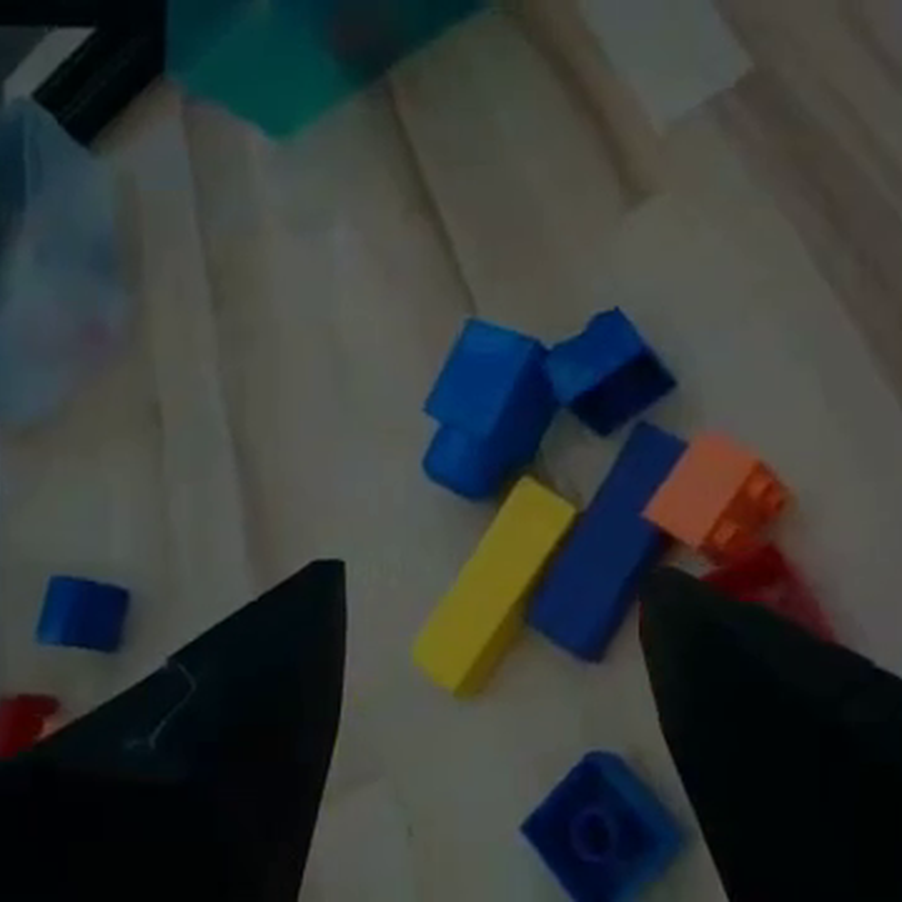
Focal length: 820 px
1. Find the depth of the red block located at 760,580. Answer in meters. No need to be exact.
Roughly 0.22 meters.
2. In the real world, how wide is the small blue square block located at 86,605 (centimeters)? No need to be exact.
Close to 4 centimeters.
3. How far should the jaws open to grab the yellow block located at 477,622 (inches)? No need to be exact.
Roughly 1 inch.
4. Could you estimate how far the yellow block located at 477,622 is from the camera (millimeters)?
The yellow block located at 477,622 sits about 271 millimeters away.
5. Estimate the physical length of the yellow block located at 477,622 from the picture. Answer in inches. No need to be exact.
3 inches, roughly.
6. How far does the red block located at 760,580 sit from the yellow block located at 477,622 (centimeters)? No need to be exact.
Estimated: 9 centimeters.
